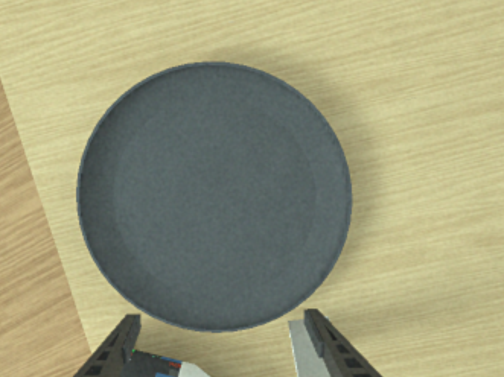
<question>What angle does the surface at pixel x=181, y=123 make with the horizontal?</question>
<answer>about 0 deg</answer>
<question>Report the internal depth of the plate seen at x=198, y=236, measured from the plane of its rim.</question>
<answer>about 14 mm</answer>
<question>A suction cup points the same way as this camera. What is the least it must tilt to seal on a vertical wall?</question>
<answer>about 80 deg</answer>
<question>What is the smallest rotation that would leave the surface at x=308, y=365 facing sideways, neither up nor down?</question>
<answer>about 0 deg</answer>
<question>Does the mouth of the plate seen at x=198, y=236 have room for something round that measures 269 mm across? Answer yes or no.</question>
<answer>no</answer>
